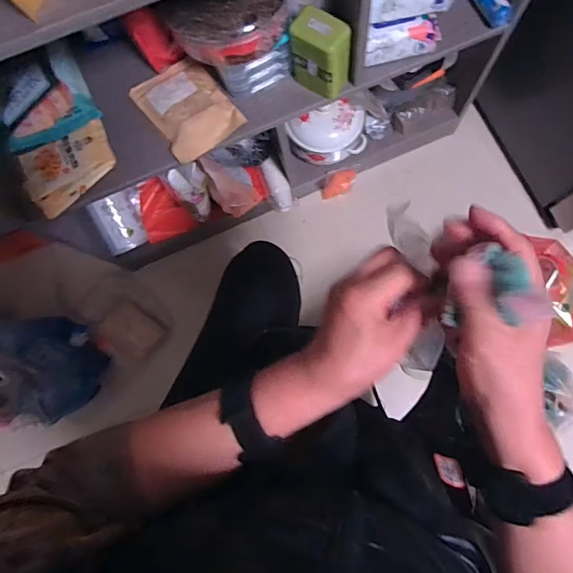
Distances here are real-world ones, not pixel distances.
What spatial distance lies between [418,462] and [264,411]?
152mm

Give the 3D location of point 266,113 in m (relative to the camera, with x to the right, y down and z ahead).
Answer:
(-0.035, -0.325, 0.773)

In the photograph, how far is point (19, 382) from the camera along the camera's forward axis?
89.6 cm

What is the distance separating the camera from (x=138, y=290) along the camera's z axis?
1122 mm

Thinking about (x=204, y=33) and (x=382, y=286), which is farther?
(x=204, y=33)

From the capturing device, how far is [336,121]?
3.048ft

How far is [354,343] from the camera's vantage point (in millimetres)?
304

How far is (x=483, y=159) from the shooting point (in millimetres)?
1104

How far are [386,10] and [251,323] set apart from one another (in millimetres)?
535

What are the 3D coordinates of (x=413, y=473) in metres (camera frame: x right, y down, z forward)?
(0.107, 0.153, 0.368)

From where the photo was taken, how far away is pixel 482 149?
1101mm

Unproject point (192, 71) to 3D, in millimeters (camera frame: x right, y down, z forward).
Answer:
(-167, -391, 752)

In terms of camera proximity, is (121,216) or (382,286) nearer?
(382,286)

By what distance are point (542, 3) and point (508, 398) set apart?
1020 mm

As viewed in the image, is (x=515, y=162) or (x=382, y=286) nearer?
(x=382, y=286)

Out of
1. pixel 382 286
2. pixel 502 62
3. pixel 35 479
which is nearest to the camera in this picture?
pixel 382 286

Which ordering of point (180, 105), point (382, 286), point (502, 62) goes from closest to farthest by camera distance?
point (382, 286)
point (180, 105)
point (502, 62)

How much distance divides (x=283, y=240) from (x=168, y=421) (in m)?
0.842

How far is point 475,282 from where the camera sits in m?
0.250

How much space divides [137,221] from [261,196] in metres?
0.293

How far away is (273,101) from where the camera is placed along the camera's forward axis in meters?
0.763

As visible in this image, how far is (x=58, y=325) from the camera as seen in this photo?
3.593ft

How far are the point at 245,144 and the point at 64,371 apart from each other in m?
0.633
